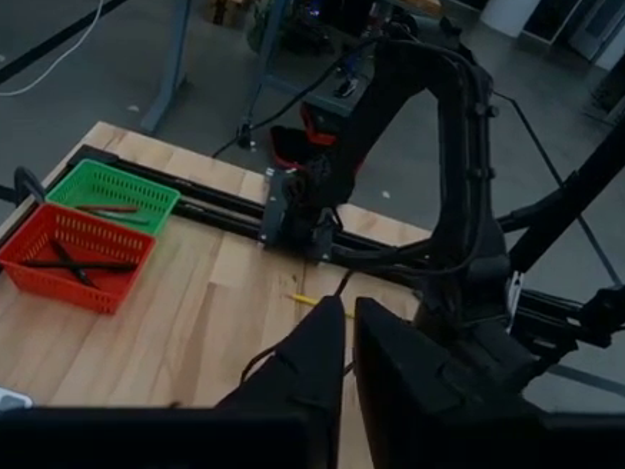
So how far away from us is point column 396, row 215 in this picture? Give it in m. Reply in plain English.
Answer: Point column 396, row 215 sits about 2.60 meters away.
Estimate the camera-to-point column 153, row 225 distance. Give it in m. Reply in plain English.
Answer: Close to 0.71 meters.
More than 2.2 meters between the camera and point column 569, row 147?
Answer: Yes
